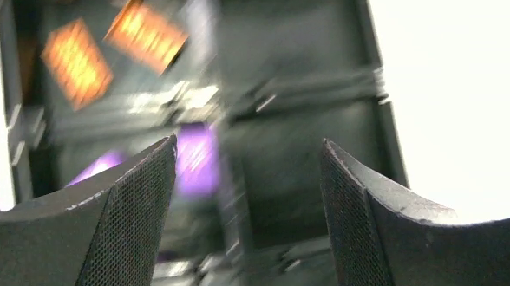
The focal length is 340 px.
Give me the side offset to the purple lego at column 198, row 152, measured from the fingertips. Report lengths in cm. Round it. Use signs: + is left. 5
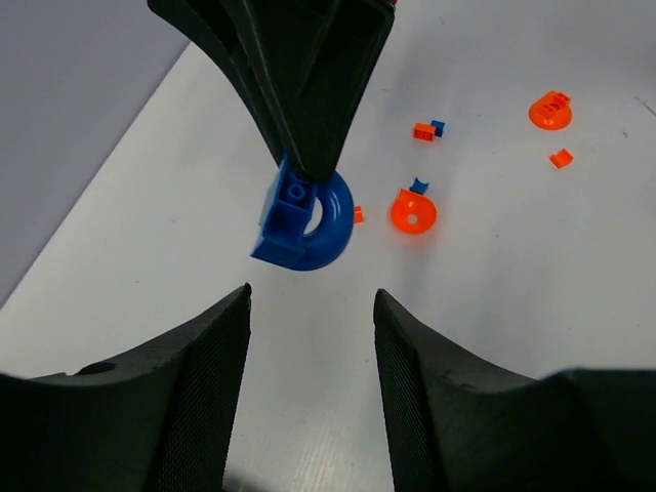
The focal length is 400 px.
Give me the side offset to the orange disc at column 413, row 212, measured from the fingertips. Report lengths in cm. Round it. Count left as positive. -9
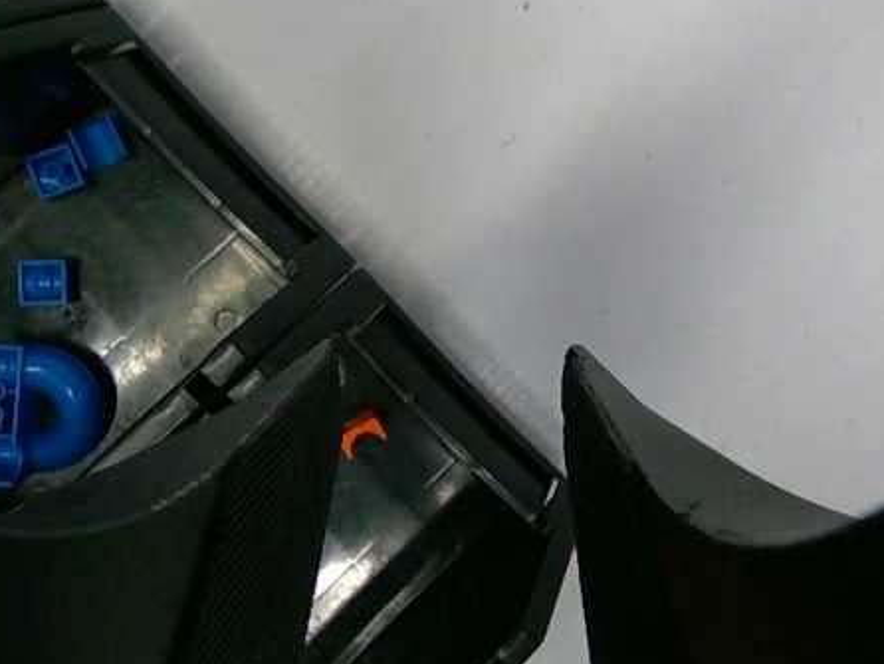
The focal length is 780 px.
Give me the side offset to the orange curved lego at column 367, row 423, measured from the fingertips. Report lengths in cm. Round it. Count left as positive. 4
